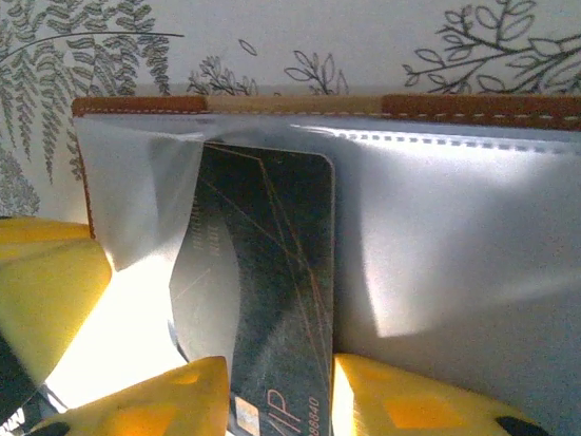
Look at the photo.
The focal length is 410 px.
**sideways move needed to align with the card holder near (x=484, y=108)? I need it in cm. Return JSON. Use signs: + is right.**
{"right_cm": 3.2}

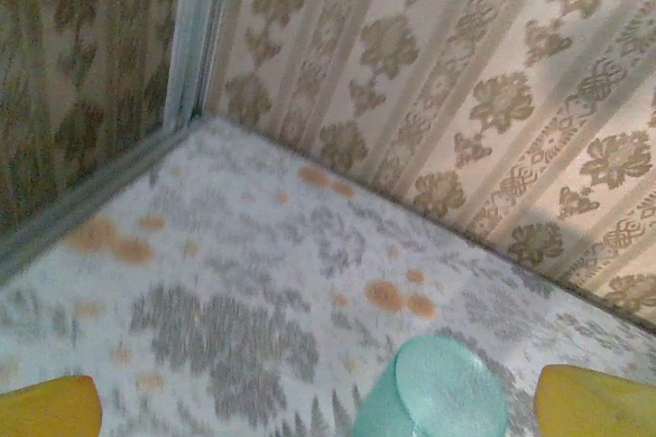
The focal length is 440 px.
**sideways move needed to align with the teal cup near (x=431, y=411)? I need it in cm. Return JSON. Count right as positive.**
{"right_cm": 7.8}

